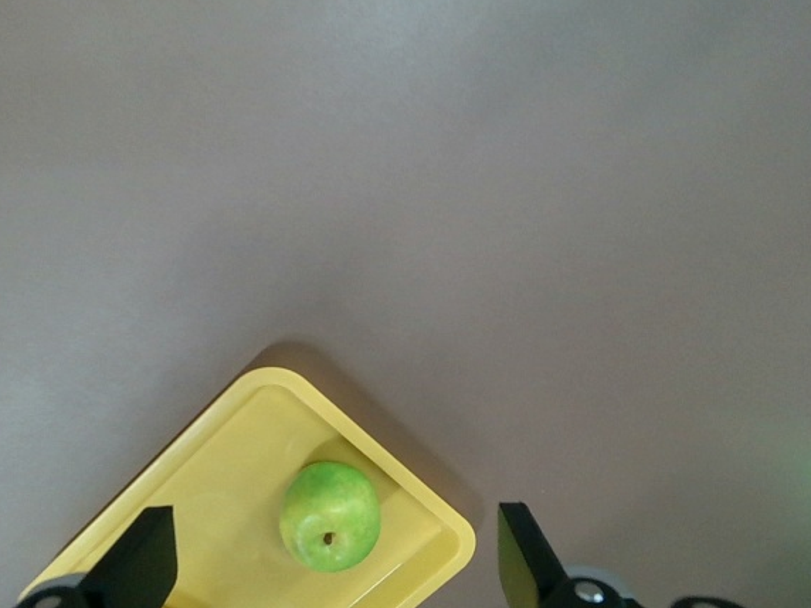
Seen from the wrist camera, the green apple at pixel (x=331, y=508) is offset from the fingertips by 0.7 in to the left.
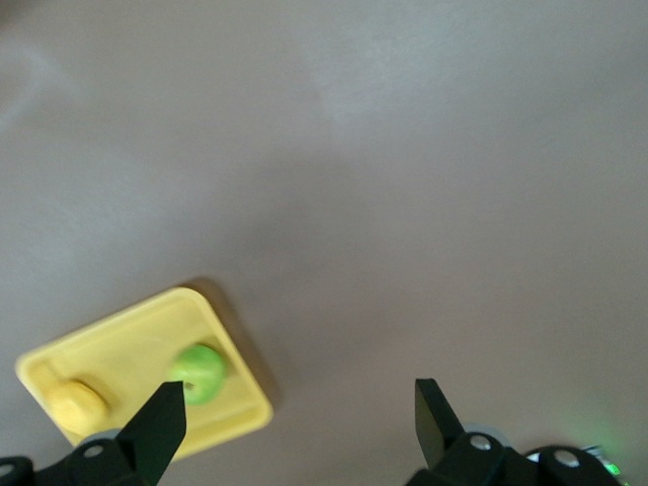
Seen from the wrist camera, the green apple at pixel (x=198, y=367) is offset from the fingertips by 6.5 in to the left.
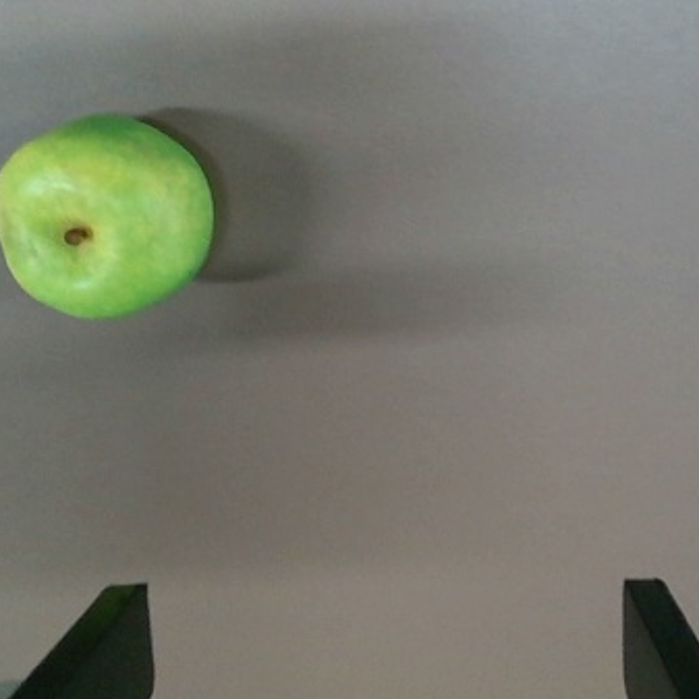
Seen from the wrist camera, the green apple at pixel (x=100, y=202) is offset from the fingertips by 4.5 in to the left.
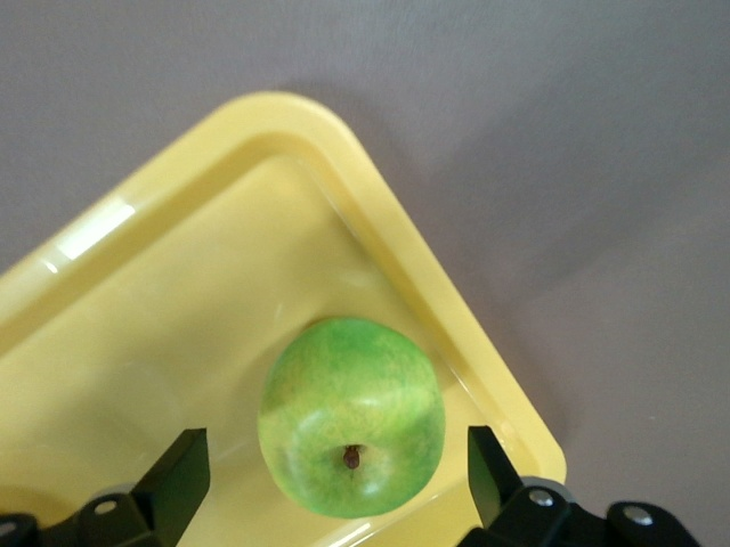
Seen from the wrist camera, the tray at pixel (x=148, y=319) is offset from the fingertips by 3.7 in to the left.
